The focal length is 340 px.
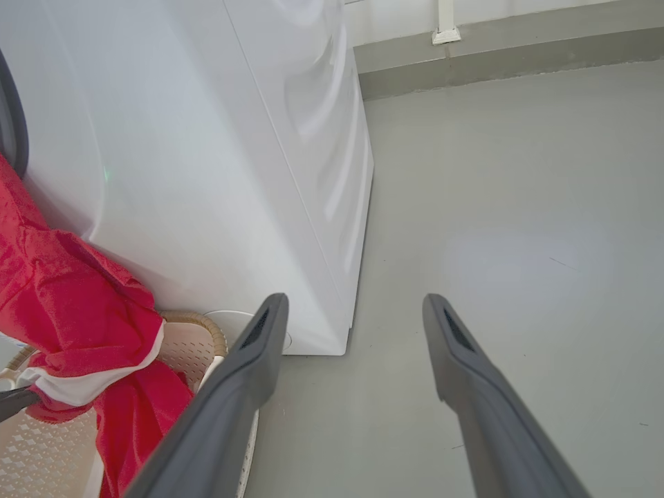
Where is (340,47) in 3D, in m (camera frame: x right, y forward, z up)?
(0.013, 0.433, 0.263)

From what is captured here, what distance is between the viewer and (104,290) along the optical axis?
302 millimetres

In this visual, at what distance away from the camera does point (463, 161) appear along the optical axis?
1.955ft

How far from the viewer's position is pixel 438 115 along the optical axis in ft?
2.341

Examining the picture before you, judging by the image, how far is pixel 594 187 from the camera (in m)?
0.476

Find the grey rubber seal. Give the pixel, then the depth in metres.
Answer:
[5,104], 0.224 metres

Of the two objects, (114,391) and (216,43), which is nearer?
(216,43)

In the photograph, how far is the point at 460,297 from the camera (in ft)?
1.385

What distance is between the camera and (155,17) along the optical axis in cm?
15.2

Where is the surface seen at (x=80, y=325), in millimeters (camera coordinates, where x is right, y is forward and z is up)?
(-204, 281, -62)

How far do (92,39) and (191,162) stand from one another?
7.5 cm

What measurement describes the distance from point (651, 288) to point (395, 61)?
704mm

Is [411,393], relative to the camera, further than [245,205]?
Yes

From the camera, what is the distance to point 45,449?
0.383m

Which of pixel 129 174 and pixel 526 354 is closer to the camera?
pixel 129 174

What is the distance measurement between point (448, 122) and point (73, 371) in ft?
2.331

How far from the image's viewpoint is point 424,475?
0.308 metres

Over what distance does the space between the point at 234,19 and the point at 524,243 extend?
1.408 ft
